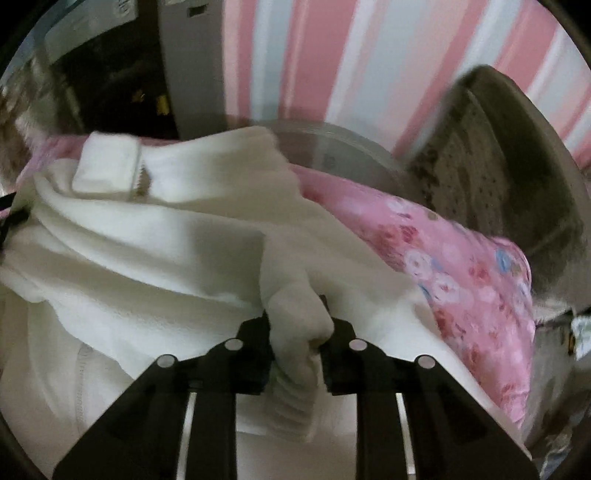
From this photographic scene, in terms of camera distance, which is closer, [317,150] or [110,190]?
[110,190]

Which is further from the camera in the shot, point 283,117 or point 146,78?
point 283,117

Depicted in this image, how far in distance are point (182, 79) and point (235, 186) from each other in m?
0.416

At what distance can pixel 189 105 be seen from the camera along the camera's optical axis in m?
0.423

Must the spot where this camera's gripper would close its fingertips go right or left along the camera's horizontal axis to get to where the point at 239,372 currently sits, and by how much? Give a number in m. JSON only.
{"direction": "left", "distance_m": 0.020}

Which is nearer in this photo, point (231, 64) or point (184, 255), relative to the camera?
point (184, 255)

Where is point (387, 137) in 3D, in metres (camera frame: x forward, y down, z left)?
(0.610, -0.325, -0.285)

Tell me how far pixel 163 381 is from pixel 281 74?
68.2cm

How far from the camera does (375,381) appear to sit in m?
0.057

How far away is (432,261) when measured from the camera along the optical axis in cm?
20.4

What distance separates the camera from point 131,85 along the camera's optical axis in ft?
0.939

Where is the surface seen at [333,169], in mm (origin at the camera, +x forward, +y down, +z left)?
(637, -215, -112)

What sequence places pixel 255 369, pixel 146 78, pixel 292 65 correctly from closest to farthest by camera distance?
pixel 255 369, pixel 146 78, pixel 292 65

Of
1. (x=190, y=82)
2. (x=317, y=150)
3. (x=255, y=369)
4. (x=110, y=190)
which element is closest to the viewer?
(x=255, y=369)

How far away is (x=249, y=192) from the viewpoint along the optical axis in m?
0.152

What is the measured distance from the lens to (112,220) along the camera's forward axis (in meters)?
0.132

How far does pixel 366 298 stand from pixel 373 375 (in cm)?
6.2

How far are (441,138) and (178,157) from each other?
2.156 feet

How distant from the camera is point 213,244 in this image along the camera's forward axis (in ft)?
0.426

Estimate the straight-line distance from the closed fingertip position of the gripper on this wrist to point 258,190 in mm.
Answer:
81

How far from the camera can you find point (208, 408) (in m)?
0.046

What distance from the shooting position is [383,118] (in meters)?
0.557

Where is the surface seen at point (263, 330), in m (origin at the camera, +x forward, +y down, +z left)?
(0.085, 0.035, 0.012)

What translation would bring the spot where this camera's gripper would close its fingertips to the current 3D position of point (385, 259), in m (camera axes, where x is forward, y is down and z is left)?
(0.071, -0.021, -0.083)

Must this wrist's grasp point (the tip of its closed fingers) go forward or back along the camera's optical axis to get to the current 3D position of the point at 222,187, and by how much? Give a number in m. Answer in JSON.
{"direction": "forward", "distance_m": 0.022}

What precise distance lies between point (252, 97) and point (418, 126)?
1.661 feet

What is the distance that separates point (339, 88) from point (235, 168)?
0.538m
